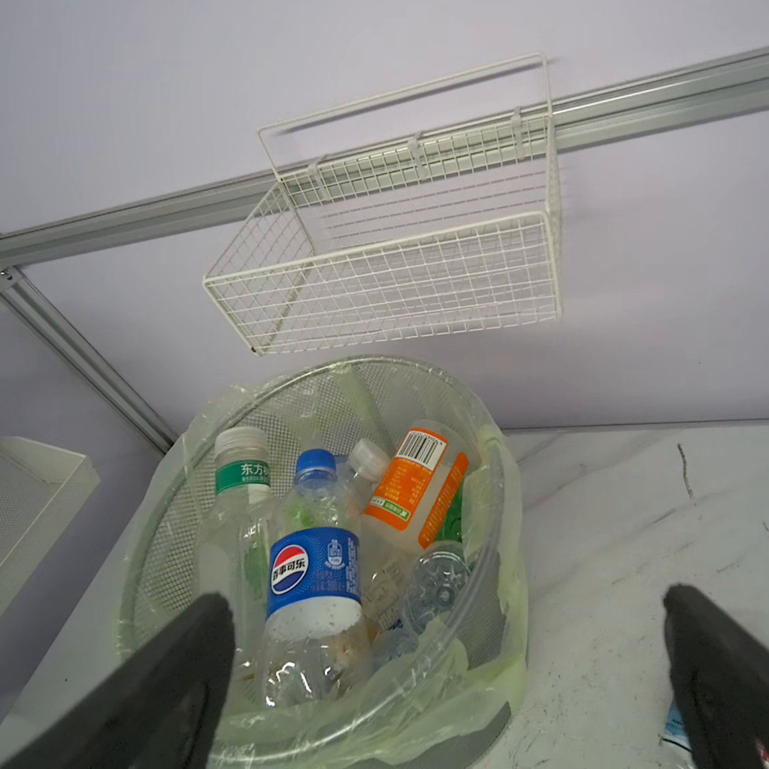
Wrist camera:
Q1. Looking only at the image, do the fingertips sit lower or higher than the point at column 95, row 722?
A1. Higher.

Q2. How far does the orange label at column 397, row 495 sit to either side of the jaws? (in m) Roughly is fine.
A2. 0.03m left.

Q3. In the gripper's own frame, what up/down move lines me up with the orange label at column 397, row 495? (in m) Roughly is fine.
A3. 0.15m down.

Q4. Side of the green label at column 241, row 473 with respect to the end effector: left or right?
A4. Left.

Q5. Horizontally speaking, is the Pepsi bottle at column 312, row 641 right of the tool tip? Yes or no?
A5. No.

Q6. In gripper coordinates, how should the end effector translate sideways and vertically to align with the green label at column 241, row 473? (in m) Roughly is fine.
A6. 0.16m left and 0.14m down.

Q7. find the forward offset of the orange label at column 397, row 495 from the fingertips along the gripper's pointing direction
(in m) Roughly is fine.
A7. 0.20m.

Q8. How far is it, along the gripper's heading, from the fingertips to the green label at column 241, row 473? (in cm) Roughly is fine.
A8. 21cm.

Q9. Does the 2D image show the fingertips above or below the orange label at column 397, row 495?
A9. Below.

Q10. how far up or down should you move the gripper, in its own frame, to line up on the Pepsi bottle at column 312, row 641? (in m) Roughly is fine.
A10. 0.16m down.

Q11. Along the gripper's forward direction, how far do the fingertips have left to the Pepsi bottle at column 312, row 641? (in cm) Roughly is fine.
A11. 9cm.

